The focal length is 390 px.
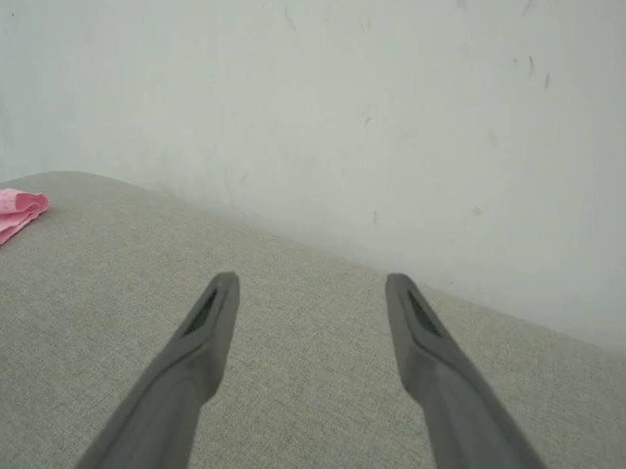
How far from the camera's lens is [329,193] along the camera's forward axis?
0.555 metres

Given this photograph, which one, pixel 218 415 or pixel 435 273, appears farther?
pixel 435 273

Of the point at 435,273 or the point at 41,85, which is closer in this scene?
the point at 435,273

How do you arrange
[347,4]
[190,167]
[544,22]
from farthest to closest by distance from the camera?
[190,167], [347,4], [544,22]

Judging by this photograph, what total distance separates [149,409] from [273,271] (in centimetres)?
31.3

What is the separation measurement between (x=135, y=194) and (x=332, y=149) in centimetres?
28.5

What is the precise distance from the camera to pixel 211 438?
0.692 ft

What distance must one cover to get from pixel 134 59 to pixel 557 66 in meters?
0.611

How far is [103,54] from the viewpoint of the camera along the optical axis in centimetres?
69.0

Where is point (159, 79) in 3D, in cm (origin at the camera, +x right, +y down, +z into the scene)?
(-24.8, -25.1, 64.3)

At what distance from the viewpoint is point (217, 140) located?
630mm

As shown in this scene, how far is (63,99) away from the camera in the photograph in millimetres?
809

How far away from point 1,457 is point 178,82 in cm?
55.9

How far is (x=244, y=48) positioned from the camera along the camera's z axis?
53.4 cm

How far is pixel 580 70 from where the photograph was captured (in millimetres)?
357

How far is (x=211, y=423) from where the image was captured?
0.721 feet

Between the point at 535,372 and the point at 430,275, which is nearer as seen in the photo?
the point at 535,372

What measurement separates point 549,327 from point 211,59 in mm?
578

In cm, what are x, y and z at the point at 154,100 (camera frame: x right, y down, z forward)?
(-26.7, -22.6, 66.9)

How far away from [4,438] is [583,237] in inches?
20.41

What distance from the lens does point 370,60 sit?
453mm

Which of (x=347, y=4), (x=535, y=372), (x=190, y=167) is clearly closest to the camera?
(x=535, y=372)

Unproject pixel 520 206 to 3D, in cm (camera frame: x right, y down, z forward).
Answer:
(23.1, -3.2, 42.8)
